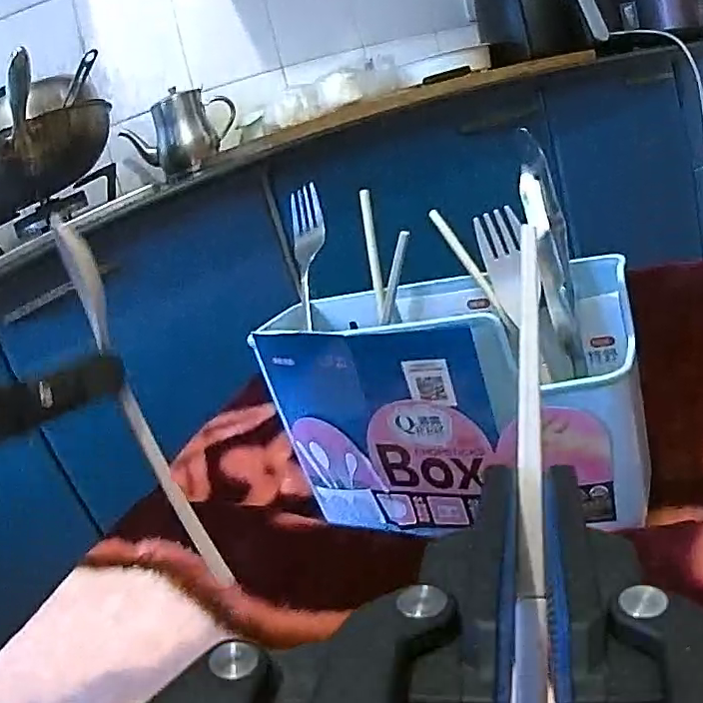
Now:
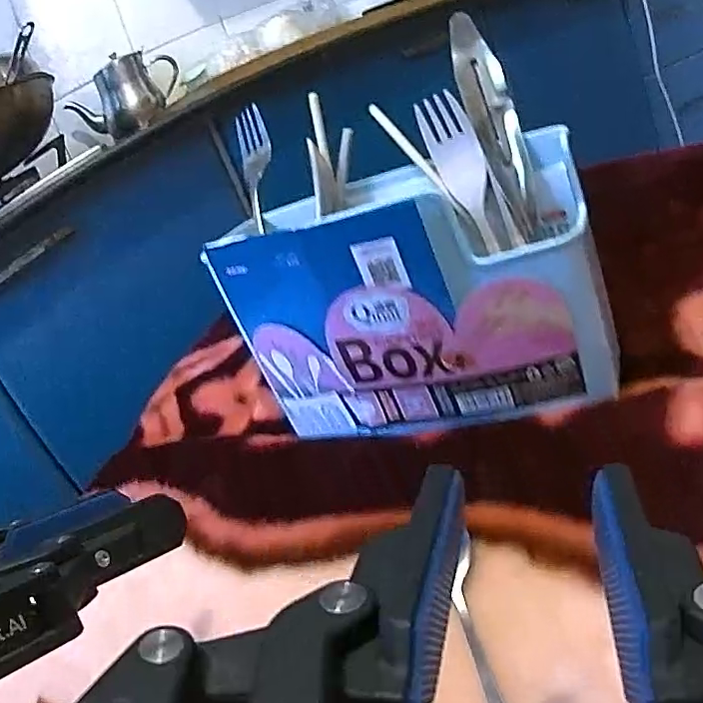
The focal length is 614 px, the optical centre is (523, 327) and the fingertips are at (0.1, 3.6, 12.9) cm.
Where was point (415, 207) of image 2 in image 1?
[470, 330]
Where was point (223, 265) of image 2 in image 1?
[270, 353]
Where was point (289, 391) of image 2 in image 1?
[322, 481]
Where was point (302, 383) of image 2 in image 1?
[336, 476]
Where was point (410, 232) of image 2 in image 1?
[462, 353]
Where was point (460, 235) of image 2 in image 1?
[510, 362]
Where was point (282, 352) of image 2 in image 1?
[320, 445]
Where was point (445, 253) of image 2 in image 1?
[494, 377]
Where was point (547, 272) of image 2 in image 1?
[591, 404]
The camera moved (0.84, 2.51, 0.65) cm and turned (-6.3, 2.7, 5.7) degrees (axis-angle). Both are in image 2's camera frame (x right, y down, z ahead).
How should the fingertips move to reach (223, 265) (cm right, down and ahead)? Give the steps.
Same point in image 1: (270, 353)
Lens distortion: too large to triangulate
Depth by eye ≈ 27.1 cm
Right of the camera ≈ -14.6 cm
Down from the camera ≈ -3.0 cm
From the fingertips = (right, down, depth) - fingertips = (-14.6, -3.0, 27.1) - (0.1, 3.6, 12.9) = (-14.7, -6.6, 14.2) cm
Is that point where the fingertips would close? no
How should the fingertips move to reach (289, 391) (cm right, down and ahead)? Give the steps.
Same point in image 1: (322, 481)
Lens distortion: too large to triangulate
Depth by eye ≈ 31.0 cm
Right of the camera ≈ -12.5 cm
Down from the camera ≈ 3.4 cm
From the fingertips = (right, down, depth) - fingertips = (-12.5, 3.4, 31.0) - (0.1, 3.6, 12.9) = (-12.6, -0.2, 18.1) cm
Is that point where the fingertips would close? no
